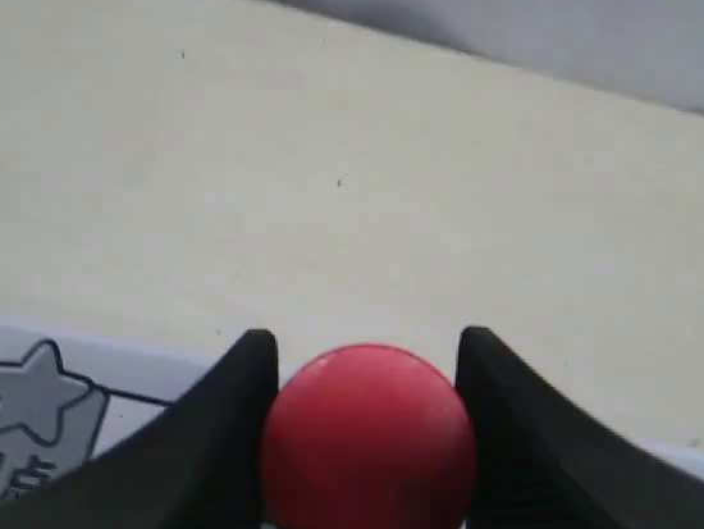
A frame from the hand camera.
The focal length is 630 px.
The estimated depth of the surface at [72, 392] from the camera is 23.6 cm.
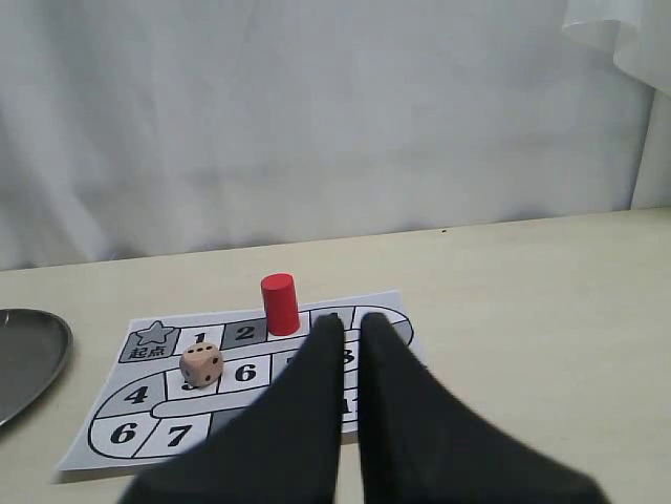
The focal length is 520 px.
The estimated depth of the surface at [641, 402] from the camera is 39.5 cm.
